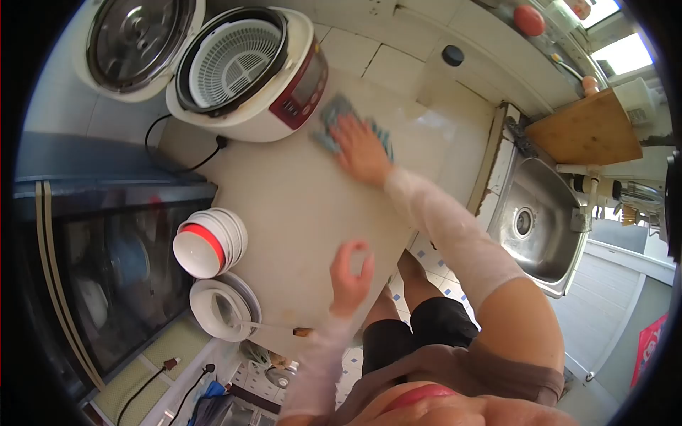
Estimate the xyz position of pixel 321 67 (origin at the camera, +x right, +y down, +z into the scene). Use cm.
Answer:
(-5.2, -26.9, 34.3)

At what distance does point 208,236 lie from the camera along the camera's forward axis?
0.341 meters

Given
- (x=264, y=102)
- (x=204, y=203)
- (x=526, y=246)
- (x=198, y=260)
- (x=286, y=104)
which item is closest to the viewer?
(x=264, y=102)

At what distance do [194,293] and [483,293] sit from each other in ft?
2.114

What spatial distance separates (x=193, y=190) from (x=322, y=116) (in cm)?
32.9

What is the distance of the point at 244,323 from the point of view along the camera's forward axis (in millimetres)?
467

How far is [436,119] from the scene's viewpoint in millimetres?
472

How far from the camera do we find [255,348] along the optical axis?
89.4cm

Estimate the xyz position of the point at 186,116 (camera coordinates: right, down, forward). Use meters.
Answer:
(-0.287, -0.167, 0.278)

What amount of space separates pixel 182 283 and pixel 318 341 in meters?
0.424

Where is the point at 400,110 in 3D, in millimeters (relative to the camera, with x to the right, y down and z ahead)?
(122, -241, 475)

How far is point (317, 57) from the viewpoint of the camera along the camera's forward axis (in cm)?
31.7

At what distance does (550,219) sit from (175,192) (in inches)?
45.90

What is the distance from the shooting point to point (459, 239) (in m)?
0.315

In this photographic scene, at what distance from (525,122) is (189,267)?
0.911m

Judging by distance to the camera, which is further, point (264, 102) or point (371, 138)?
point (371, 138)

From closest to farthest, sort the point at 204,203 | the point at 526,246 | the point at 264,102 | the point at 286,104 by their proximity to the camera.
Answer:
the point at 264,102 → the point at 286,104 → the point at 204,203 → the point at 526,246

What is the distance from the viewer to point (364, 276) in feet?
1.144

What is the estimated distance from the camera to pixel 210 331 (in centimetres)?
44.6

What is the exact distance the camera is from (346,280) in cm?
34.1

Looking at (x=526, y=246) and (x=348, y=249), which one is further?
(x=526, y=246)

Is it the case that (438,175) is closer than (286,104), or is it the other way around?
(286,104)

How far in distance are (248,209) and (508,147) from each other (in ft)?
2.201
